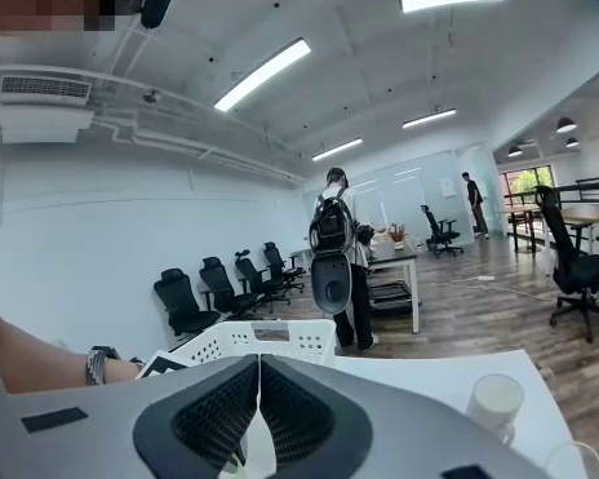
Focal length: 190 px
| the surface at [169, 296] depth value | 1.96 m |
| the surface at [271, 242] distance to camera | 4.35 m |
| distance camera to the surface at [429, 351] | 1.40 m |
